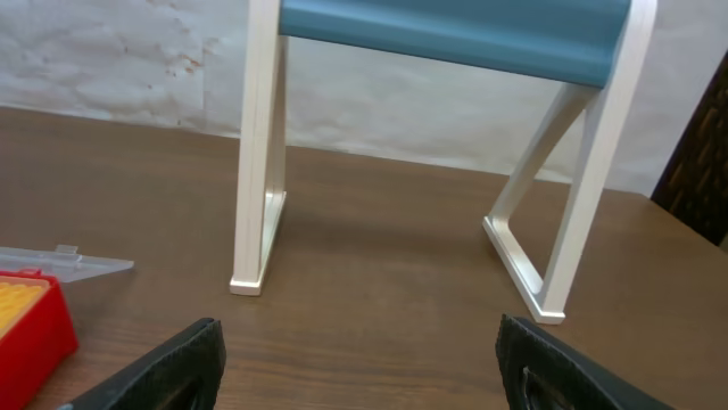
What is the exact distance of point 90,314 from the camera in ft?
0.945

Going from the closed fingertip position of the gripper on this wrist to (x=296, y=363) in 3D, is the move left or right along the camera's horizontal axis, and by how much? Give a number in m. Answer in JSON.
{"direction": "left", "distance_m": 0.050}

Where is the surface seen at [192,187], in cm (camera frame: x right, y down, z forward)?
(-21.2, -2.6, 46.7)

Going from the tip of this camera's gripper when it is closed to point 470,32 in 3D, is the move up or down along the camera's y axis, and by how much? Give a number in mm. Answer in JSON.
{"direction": "up", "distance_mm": 168}

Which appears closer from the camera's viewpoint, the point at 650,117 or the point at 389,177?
the point at 389,177

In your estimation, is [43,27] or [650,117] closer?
[43,27]

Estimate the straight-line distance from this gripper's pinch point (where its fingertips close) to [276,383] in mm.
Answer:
202

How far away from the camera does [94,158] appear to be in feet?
1.599

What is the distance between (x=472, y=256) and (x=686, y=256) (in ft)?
1.087

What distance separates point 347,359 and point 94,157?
436 millimetres

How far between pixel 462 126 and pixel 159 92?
1.603 feet

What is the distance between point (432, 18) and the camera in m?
0.280

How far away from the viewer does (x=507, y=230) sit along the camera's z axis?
0.465 meters

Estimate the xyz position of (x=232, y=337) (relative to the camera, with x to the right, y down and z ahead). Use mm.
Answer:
(-101, 102, 292)

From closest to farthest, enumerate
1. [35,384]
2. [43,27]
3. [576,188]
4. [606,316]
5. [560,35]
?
[35,384] → [560,35] → [576,188] → [606,316] → [43,27]

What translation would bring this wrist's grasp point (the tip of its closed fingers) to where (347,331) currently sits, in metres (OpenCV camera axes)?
(-0.012, 0.070, 0.218)

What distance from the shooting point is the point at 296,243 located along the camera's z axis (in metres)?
0.408

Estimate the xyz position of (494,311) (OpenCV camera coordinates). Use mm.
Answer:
(129, 101, 364)

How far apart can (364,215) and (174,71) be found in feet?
1.219

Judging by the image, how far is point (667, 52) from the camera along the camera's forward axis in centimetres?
58.8

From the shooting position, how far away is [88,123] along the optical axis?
22.55 inches

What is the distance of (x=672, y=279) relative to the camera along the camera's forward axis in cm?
45.9

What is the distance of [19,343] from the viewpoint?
0.210 meters

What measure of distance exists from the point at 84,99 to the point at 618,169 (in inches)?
36.10

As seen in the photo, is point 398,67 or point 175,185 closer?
point 175,185

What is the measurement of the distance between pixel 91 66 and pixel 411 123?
1.633ft

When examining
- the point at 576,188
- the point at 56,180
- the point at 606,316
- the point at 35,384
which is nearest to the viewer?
the point at 35,384
